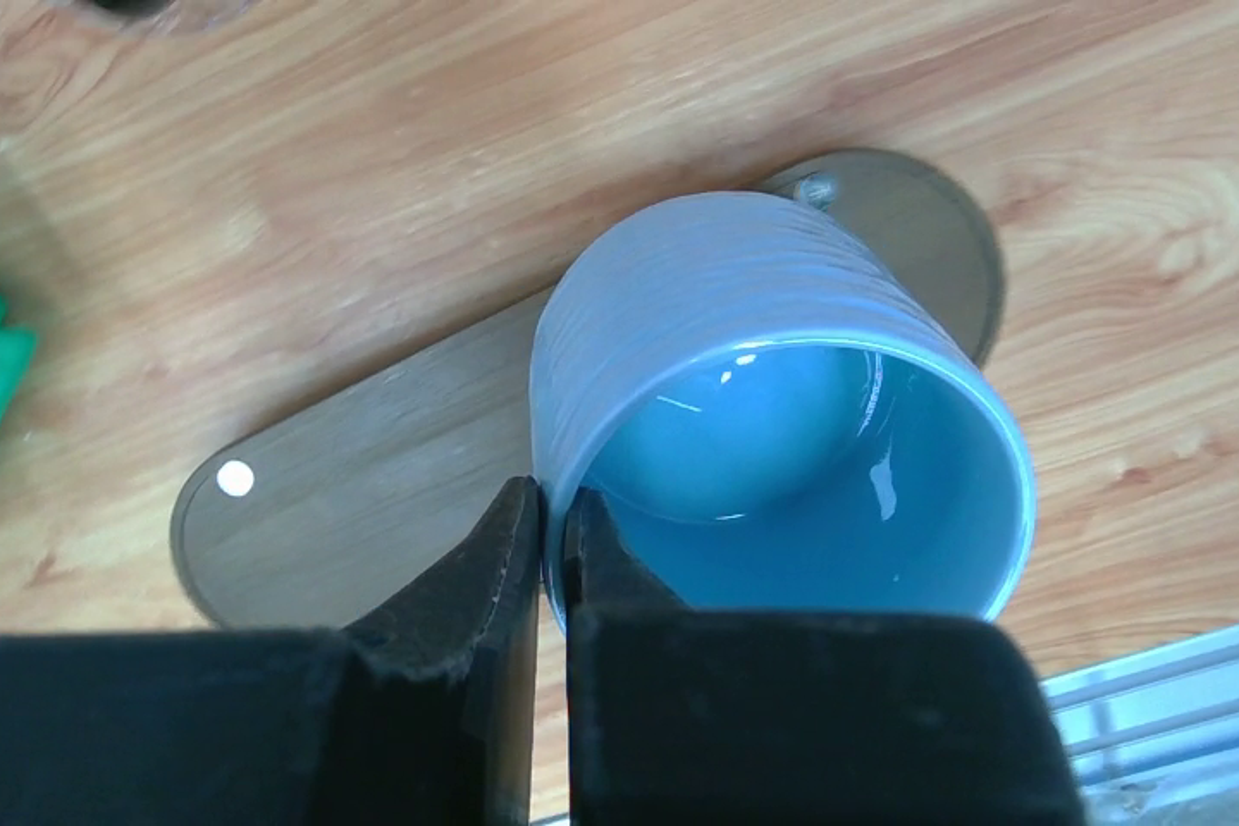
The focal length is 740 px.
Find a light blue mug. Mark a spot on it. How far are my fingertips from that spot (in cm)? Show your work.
Where the fingertips would meet: at (556, 498), depth ≈ 14.9 cm
Light blue mug: at (789, 431), depth ≈ 18.9 cm
Ahead = object depth - fingertip depth = 18.9 - 14.9 = 4.0 cm
Right of the fingertips ≈ 5.8 cm
Down from the fingertips ≈ -1.2 cm
Distance = √(ahead² + right² + down²) = √(4.0² + 5.8² + (-1.2)²) = 7.1 cm
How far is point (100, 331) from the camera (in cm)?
27.1
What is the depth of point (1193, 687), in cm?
31.5
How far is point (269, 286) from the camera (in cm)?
26.4
